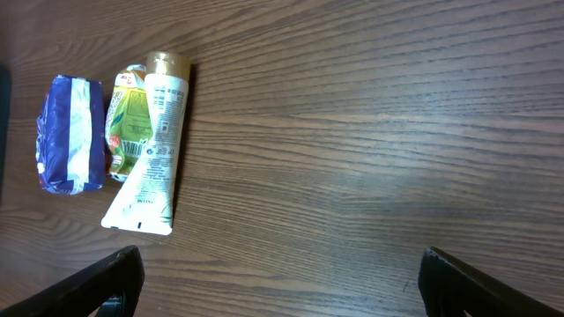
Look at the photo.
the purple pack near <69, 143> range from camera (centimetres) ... 31.7
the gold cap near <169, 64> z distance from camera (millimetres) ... 310
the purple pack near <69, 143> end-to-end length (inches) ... 5.3
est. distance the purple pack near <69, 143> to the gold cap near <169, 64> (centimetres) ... 14.4
